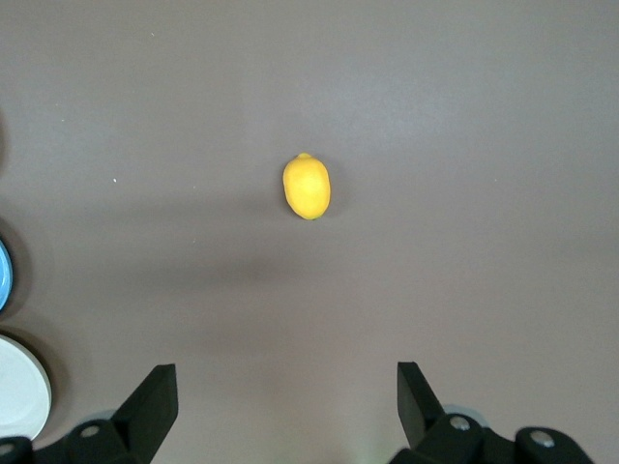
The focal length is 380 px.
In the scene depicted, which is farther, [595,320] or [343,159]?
[595,320]

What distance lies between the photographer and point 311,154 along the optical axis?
536mm

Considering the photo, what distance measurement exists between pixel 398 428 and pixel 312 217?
1.312ft

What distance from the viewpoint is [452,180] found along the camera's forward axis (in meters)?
0.54

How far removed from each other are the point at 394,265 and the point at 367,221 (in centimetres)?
8.0

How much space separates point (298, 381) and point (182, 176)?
0.37 m

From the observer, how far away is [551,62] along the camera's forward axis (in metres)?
0.50

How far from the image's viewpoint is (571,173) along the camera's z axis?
21.09 inches

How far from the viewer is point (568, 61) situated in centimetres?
50.2

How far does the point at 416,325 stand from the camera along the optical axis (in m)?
0.59

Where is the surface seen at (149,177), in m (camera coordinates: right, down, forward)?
(-0.238, -0.082, 0.545)

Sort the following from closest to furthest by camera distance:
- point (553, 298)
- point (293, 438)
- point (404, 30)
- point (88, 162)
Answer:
point (404, 30), point (88, 162), point (553, 298), point (293, 438)

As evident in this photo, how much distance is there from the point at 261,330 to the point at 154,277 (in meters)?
0.19

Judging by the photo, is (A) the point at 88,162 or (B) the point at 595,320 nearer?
(A) the point at 88,162

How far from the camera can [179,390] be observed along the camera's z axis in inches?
24.43

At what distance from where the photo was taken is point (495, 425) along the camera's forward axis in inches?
24.78

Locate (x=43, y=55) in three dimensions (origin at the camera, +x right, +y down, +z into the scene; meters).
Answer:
(-0.370, -0.245, 0.510)

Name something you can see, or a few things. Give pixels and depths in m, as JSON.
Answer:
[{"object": "lemon", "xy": [307, 186], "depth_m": 0.492}]
